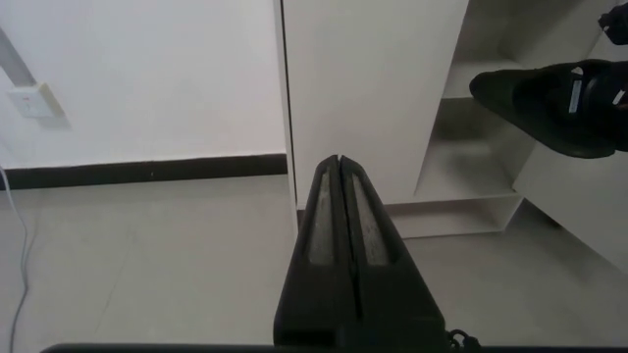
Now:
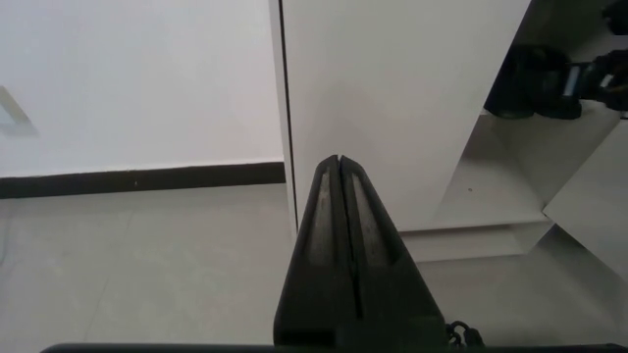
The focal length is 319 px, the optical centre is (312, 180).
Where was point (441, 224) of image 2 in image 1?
[421, 197]
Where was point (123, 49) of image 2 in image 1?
[149, 52]
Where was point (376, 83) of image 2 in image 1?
[356, 65]
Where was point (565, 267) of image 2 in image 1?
[537, 241]
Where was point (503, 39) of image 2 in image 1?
[452, 29]
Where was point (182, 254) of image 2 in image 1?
[193, 233]
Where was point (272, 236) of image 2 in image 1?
[274, 218]
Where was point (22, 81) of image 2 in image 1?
[62, 80]
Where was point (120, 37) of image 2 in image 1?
[147, 42]
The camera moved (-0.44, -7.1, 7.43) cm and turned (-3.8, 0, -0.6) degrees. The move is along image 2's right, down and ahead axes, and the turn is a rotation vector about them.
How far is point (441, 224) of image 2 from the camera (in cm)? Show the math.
Match in image 1: (421, 197)
Lens distortion: small
Without the rotation = (421, 197) rotated by (3.8, 0, 0.6) degrees = (421, 177)
Disparity in y = 177 - 224 = -47 px
Pixels from centre = 177 - 180 = -3 px
Depth = (focal length * move down - pixels from centre * move ahead) / disparity = (319 * (-7.1) - (-3) * 7.43) / (-47) = (-2264.9 - (-22.29)) / (-47) = -2242.61 / (-47) = 47.7 cm
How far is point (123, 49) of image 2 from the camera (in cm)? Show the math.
Match in image 1: (149, 52)
Lens distortion: small
Without the rotation = (149, 52) rotated by (3.8, 0, 0.6) degrees = (146, 25)
Disparity in y = 25 - 49 = -24 px
Pixels from centre = 25 - 180 = -155 px
Depth = (focal length * move down - pixels from centre * move ahead) / disparity = (319 * (-7.1) - (-155) * 7.43) / (-24) = (-2264.9 - (-1151.65)) / (-24) = -1113.25 / (-24) = 46.4 cm
